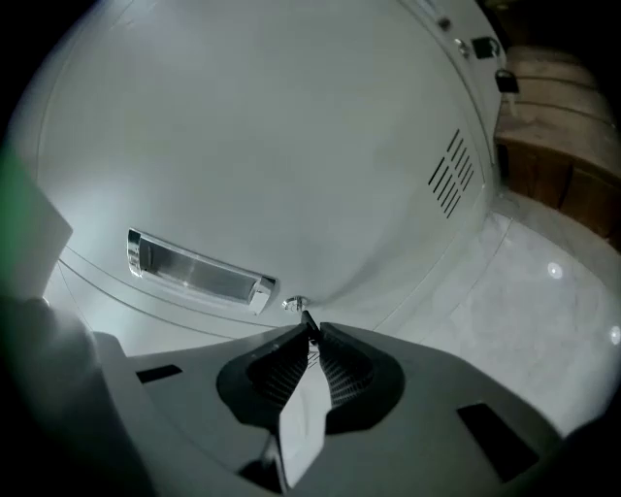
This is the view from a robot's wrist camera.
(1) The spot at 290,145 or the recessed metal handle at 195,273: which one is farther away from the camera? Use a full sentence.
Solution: In terms of distance to the camera, between the spot at 290,145 and the recessed metal handle at 195,273 the larger belongs to the recessed metal handle.
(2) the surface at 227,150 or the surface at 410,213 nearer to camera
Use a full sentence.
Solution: Of the surface at 227,150 and the surface at 410,213, the one in front from the camera's view is the surface at 227,150.
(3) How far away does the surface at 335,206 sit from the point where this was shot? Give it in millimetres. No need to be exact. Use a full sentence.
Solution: From the viewpoint of this photo, the surface at 335,206 is 109 millimeters away.
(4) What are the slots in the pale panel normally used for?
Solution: They normally let air pass through for ventilation.
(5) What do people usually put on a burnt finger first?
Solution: Cool running water.
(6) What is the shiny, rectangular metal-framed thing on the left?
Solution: A handle.
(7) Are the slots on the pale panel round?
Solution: No, they're long and narrow.
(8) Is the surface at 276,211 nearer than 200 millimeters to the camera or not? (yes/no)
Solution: Yes.
